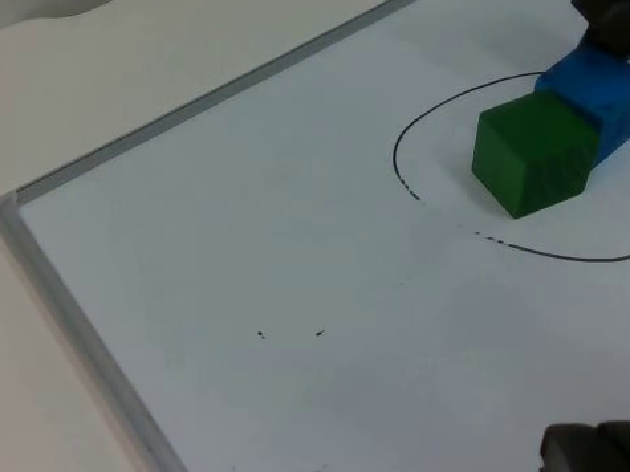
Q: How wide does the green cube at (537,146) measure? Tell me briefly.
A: Maybe 7.5 cm.
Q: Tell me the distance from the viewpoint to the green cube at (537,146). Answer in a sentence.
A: It's roughly 46.6 cm from the lens.
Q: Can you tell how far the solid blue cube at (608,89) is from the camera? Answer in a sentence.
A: It's about 48.6 cm away.
